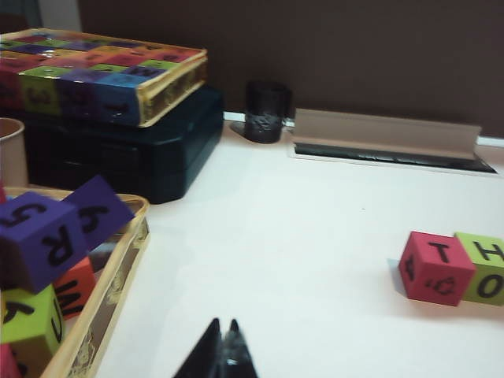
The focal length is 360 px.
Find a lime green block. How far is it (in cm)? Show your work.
Pixel: (485, 250)
Endpoints: (479, 235), (479, 302)
Size in the image = 302 - 235 = 67 px
Real size ≈ 6.9 cm
Distance from the camera = focal length · real size / size in the image = 360 · 6.9 / 67 = 37.1 cm
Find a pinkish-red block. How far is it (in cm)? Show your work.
Pixel: (436, 267)
Endpoints: (431, 302), (442, 235)
Size in the image = √((442 - 431)² + (302 - 235)²) = 68 px
Real size ≈ 7.0 cm
Distance from the camera = focal length · real size / size in the image = 360 · 7.0 / 68 = 37.1 cm
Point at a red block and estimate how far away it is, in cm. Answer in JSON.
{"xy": [74, 287], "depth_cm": 29.6}
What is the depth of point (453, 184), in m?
0.602
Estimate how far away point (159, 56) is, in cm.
57.8
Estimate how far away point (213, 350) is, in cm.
8.3
